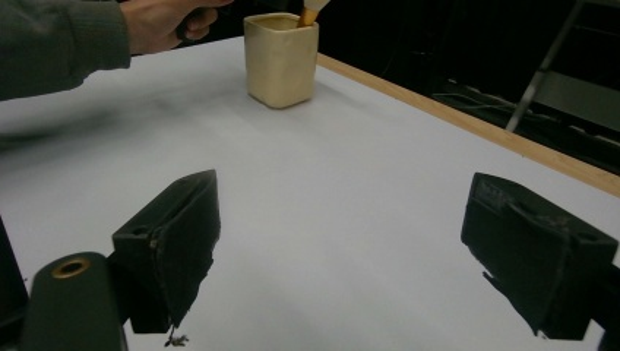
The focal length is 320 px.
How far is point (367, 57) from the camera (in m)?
1.704
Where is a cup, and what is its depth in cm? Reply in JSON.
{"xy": [281, 44], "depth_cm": 39.7}
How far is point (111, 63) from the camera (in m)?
0.350
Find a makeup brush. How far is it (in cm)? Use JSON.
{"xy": [309, 19], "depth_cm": 42.6}
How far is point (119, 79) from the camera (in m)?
0.502
